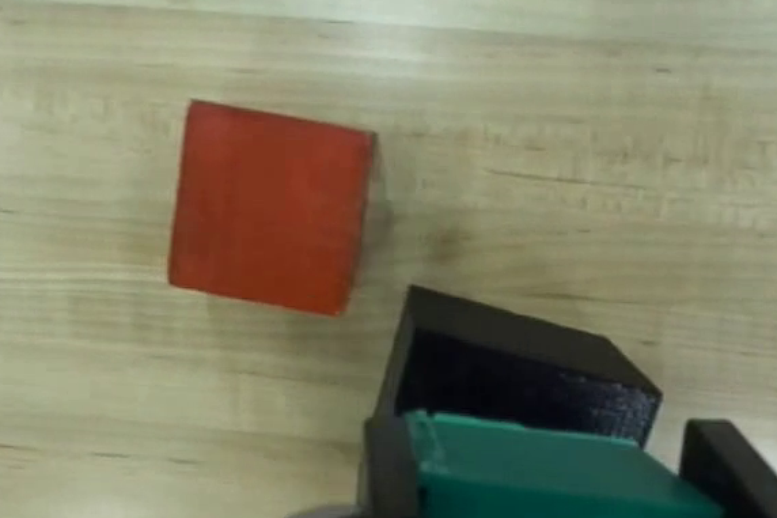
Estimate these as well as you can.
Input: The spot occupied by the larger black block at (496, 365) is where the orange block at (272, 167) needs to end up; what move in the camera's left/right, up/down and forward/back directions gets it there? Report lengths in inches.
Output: 2.3 inches to the right, 2.1 inches down and 0.4 inches back
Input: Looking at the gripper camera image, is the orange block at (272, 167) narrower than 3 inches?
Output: yes
